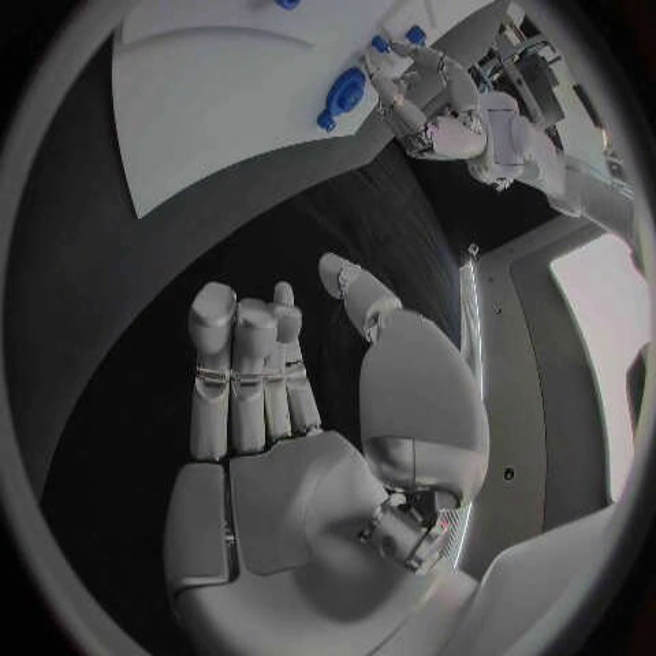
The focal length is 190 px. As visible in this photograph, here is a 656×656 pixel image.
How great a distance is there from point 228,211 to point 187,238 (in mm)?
69

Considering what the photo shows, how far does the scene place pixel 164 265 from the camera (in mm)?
175

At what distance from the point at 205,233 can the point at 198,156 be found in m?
0.123

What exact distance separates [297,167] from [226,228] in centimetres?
15.6

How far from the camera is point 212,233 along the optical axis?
0.749ft

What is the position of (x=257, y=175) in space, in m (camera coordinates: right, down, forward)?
(-0.092, -0.171, 0.217)

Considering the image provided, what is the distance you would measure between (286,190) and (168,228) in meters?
0.248

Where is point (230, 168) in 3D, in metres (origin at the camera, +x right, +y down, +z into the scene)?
(-0.106, -0.145, 0.165)

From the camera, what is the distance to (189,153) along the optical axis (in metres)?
0.096

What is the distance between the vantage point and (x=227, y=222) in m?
0.244

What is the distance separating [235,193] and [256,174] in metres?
0.036

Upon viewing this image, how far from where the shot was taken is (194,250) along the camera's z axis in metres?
0.217

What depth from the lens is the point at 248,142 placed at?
14.1cm

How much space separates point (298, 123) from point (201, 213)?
0.148 metres

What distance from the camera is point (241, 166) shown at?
6.88 inches

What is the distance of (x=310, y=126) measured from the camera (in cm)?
19.1

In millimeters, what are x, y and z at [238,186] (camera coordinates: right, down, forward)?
(-112, -149, 202)

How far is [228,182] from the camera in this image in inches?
7.10
